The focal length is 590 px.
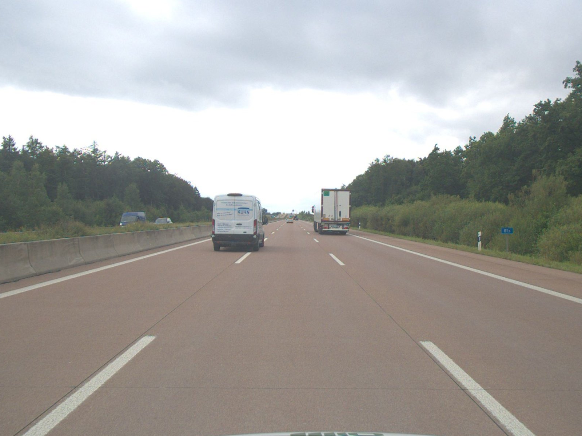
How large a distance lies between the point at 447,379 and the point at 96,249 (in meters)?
16.3

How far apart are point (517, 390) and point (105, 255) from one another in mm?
17152

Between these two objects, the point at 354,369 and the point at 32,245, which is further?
the point at 32,245

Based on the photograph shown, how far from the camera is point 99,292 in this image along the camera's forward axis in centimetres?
1176

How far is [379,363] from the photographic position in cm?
615

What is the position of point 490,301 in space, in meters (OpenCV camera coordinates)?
(3.71, 1.49, 10.83)

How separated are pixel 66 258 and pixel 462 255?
1545cm

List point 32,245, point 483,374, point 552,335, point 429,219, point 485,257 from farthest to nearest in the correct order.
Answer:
point 429,219 → point 485,257 → point 32,245 → point 552,335 → point 483,374

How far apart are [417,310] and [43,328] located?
5.82 meters

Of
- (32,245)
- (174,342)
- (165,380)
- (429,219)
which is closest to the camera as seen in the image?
(165,380)

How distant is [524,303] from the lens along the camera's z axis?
35.3 ft

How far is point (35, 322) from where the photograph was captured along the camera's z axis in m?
8.48

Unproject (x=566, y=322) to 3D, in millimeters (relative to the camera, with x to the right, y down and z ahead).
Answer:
(4120, 1492, 8692)

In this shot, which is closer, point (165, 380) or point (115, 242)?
point (165, 380)

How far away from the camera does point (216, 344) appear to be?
23.1 ft

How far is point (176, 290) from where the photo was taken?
12103 mm

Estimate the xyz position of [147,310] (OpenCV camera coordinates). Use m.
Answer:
(-2.31, 1.42, 9.57)

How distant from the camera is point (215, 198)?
77.1 feet

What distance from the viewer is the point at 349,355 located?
21.3 ft

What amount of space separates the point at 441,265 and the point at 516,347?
1238 centimetres

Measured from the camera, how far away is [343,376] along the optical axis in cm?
568

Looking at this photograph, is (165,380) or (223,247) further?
(223,247)

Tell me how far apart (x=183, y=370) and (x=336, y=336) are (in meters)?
2.31
